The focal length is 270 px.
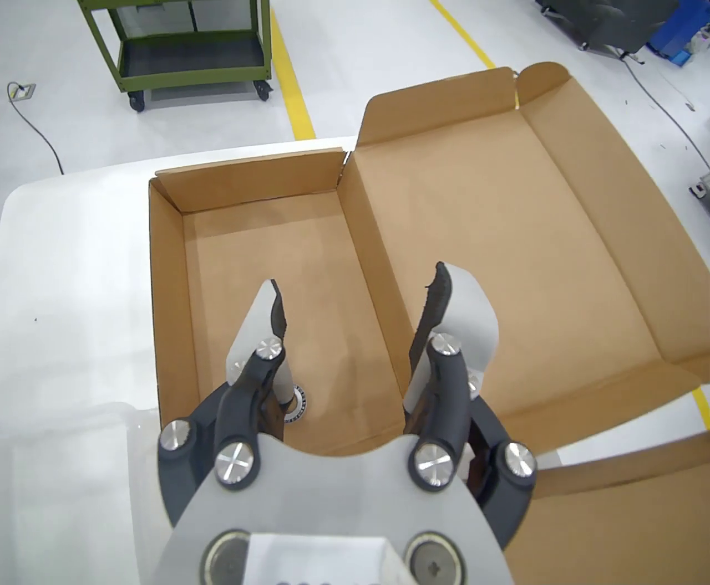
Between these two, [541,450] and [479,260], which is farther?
[479,260]

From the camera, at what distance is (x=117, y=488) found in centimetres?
22.2

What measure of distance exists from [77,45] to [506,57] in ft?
8.594

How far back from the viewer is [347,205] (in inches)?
12.97

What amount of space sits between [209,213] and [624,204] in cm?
44.0

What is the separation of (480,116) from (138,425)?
0.484m

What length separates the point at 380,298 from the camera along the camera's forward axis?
28.3 cm

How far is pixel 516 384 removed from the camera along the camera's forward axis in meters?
0.213

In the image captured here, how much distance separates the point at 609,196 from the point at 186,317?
0.435 metres

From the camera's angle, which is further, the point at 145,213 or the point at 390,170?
the point at 145,213

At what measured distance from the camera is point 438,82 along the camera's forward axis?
10.15 inches

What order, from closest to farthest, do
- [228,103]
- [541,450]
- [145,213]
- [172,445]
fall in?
[172,445] < [541,450] < [145,213] < [228,103]

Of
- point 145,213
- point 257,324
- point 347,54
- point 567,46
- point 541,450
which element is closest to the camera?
point 257,324

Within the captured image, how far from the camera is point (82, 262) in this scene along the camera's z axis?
29.0cm

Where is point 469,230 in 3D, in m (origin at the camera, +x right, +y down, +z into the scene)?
(0.120, -0.051, 0.258)

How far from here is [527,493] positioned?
6.0cm

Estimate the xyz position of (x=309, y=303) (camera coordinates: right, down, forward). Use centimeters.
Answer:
(-4.3, 2.4, 29.8)

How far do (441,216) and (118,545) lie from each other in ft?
1.400

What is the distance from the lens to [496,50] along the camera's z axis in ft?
5.618

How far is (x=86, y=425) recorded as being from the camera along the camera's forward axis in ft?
0.775

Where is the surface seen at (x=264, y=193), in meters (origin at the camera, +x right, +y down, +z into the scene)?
(-0.103, -0.109, 0.326)

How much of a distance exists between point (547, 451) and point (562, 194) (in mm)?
239

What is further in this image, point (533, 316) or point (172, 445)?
point (533, 316)
